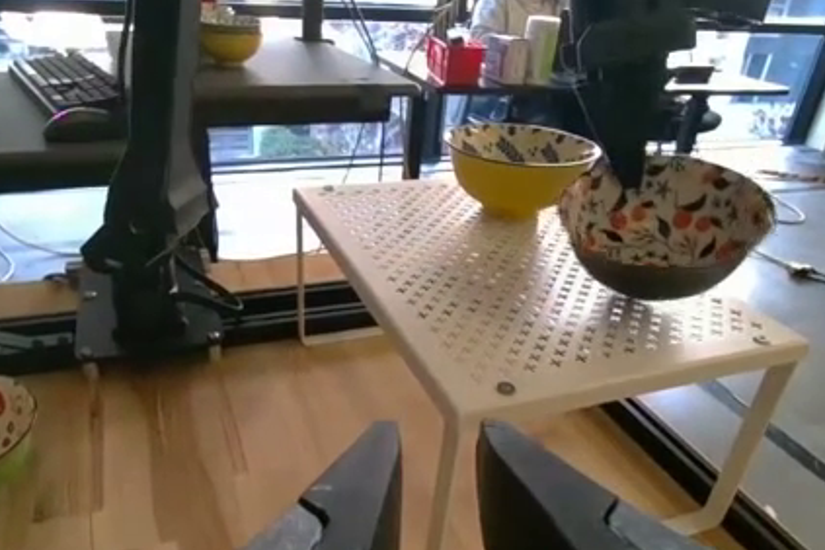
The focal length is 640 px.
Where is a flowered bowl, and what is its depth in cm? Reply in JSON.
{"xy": [666, 236], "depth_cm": 40.8}
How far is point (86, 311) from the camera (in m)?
0.593
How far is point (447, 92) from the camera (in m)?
2.169
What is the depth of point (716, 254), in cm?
36.5
